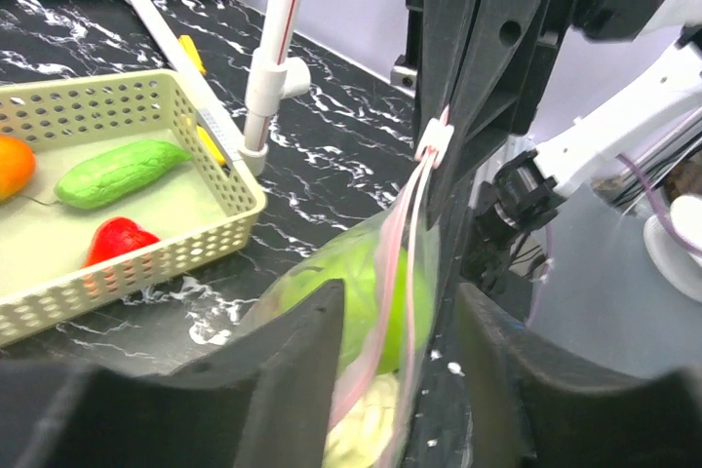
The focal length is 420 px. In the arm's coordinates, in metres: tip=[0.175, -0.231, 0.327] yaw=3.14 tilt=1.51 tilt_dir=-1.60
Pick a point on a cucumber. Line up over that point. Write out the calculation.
Cucumber: pixel (127, 168)
Going straight down, the gripper lands at: (267, 443)
Offset right in the picture: about -0.189 m
Offset up in the picture: about 0.234 m
Picture right, in the arm's axes = (cos(yaw), sin(yaw)) = (cos(3.14), sin(3.14)) = (-1.000, 0.002)
Picture up, in the arm's axes = (-sin(yaw), cos(yaw)) = (-0.002, -1.000)
Move = offset right * picture right + offset up * picture up = -0.189 * (-1.000, 0.002) + 0.234 * (-0.002, -1.000) = (0.189, -0.234) m
New position = tip + move = (0.175, -0.231) + (0.189, -0.234) = (0.364, -0.465) m
Distance to move = sqrt(0.189^2 + (-0.234)^2) = 0.301 m
Lined up before the move (within 0.02 m)? 0.301 >= 0.02, so no
